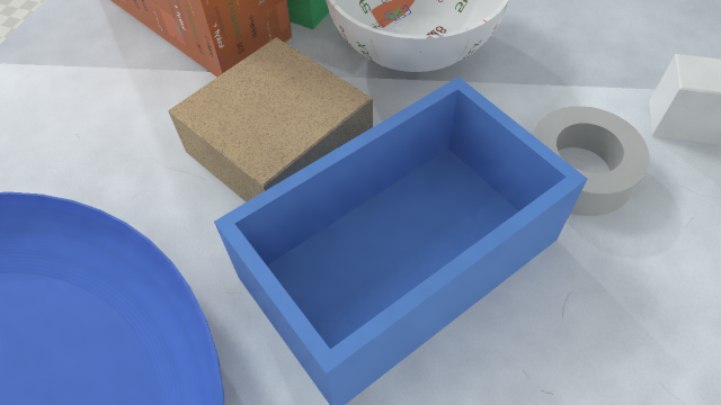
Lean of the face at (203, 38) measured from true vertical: 0 degrees
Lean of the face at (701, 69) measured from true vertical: 90 degrees
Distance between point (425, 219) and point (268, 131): 8.6 cm
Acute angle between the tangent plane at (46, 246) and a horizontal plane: 27 degrees
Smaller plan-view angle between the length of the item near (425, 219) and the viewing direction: 55 degrees
